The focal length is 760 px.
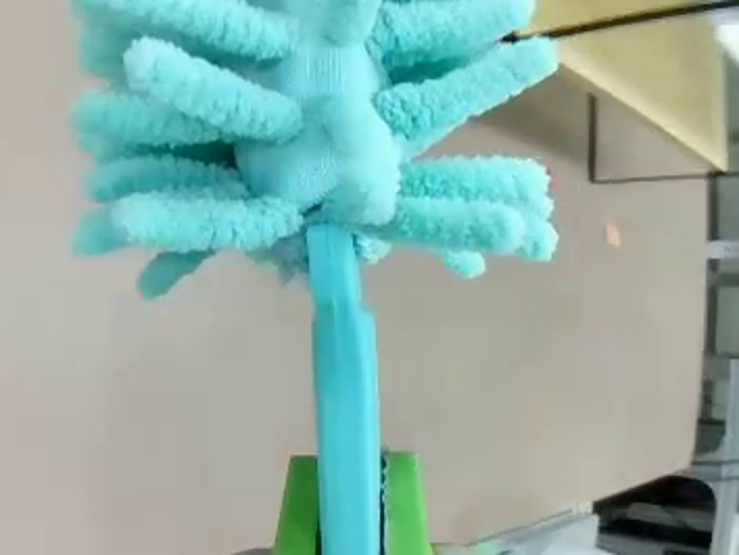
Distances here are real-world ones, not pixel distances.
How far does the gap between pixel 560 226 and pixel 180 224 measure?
0.719 metres

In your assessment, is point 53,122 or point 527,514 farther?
point 527,514

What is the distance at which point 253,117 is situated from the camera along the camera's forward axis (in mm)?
99

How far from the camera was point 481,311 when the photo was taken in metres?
0.683

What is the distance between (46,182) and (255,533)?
0.905ft

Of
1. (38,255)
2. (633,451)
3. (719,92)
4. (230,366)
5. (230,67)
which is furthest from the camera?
(633,451)

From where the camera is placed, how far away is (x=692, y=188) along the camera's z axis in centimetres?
107.7

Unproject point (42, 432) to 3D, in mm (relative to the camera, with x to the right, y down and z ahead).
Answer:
(-183, 88, 393)

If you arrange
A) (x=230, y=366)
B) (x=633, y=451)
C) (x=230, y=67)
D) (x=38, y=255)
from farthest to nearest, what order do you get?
(x=633, y=451)
(x=230, y=366)
(x=38, y=255)
(x=230, y=67)

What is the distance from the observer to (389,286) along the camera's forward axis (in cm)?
59.4

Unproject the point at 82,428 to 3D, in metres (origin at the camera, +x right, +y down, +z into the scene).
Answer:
(-0.166, 0.088, 0.411)

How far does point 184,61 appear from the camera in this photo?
0.094 meters

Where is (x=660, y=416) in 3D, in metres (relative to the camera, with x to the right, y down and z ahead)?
(0.413, 0.190, 1.003)

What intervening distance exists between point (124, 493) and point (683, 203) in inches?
35.49

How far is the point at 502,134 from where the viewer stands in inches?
27.77

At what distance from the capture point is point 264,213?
0.104 meters

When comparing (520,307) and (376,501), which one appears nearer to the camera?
(376,501)

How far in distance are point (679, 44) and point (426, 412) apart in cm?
40.0

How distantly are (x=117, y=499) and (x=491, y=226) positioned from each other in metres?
0.386

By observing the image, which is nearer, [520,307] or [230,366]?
[230,366]

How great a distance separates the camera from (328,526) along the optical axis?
11.1 cm

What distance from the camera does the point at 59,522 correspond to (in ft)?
1.306

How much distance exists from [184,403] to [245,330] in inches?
2.56
